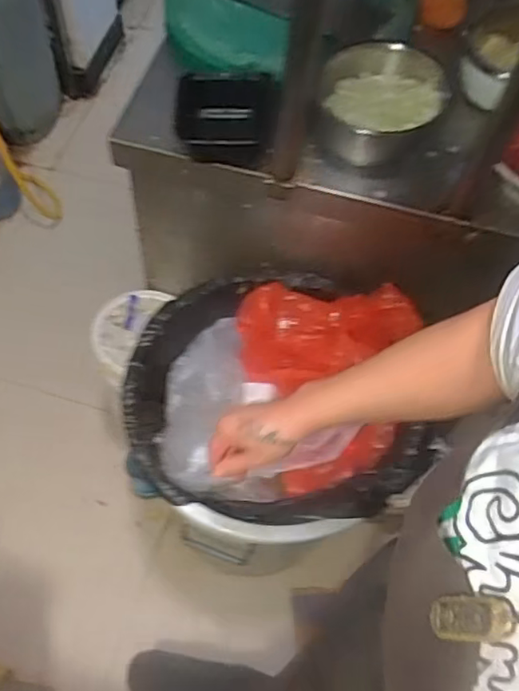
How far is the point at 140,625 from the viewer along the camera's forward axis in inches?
50.56

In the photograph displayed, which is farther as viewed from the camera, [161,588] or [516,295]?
[161,588]

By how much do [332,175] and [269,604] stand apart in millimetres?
992

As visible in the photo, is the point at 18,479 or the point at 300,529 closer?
the point at 300,529

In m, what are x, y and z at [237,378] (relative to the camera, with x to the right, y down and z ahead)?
(-0.046, 0.066, 1.057)

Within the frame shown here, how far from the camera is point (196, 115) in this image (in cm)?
100.2

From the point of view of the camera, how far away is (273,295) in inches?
41.95

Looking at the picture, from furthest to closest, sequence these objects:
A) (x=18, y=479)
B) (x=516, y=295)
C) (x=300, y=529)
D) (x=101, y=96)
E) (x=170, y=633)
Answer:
(x=101, y=96)
(x=18, y=479)
(x=170, y=633)
(x=300, y=529)
(x=516, y=295)

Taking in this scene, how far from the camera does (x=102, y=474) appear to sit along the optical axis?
1.491 m

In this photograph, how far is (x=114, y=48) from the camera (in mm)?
2644

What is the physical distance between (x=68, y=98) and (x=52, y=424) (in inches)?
58.59

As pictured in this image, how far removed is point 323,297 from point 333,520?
0.419m

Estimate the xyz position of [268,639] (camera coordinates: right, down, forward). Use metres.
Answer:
(0.023, 0.720, 1.313)

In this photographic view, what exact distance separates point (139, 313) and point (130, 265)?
36.89 inches

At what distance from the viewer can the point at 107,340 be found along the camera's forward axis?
1.210 m

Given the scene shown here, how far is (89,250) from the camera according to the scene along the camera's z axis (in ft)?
6.832

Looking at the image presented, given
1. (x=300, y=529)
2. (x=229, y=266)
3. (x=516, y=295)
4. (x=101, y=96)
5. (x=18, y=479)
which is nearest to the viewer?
(x=516, y=295)

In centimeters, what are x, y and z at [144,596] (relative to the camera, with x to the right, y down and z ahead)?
(-28.8, 62.7, 132.0)

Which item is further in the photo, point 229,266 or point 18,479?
point 18,479

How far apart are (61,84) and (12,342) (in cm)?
109.6

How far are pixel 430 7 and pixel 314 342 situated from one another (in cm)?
64.0

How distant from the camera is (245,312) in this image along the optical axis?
106.5 cm

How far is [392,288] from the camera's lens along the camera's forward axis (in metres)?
0.947
